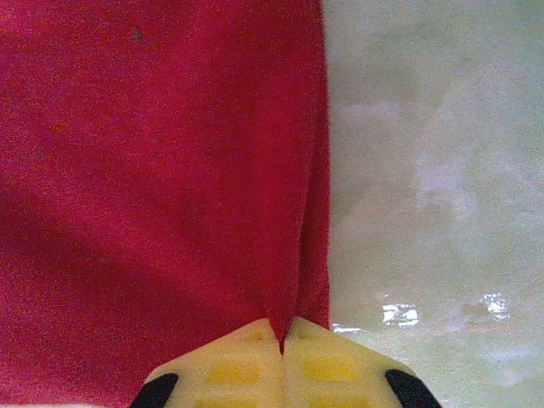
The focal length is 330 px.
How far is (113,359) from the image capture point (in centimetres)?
11.1

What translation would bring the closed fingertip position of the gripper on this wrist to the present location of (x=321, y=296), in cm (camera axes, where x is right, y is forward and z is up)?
(1.2, 0.3, 1.0)

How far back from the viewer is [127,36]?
8.9 cm

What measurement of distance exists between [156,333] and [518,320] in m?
0.11

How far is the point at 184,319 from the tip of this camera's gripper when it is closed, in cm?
3.2

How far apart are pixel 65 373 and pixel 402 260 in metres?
0.12

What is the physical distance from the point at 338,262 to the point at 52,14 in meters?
0.10

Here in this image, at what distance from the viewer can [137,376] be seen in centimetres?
11.1

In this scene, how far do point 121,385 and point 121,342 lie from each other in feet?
0.05

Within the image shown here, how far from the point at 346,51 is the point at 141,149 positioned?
0.06 meters

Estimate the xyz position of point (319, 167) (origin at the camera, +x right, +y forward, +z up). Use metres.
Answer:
(0.012, 0.087, 0.010)

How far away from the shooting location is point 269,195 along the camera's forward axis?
0.298 feet

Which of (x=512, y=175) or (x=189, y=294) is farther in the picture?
(x=189, y=294)

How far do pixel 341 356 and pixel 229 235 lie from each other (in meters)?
0.04

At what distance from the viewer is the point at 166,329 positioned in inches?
4.16

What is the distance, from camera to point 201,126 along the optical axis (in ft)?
0.30

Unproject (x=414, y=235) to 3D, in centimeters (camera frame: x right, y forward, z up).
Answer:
(3.7, 8.8, -0.8)

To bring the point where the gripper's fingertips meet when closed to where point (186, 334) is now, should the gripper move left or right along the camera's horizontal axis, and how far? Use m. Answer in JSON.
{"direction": "left", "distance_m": 0.030}

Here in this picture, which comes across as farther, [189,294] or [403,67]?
[189,294]

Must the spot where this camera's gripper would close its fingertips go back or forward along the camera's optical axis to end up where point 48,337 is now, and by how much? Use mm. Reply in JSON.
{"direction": "forward", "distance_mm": 20}

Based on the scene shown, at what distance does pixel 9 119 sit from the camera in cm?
10.0

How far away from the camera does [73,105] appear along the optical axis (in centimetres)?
9.6

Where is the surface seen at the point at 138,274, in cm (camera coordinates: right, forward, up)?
(-4.3, 10.4, -2.2)

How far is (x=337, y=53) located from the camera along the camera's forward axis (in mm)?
80
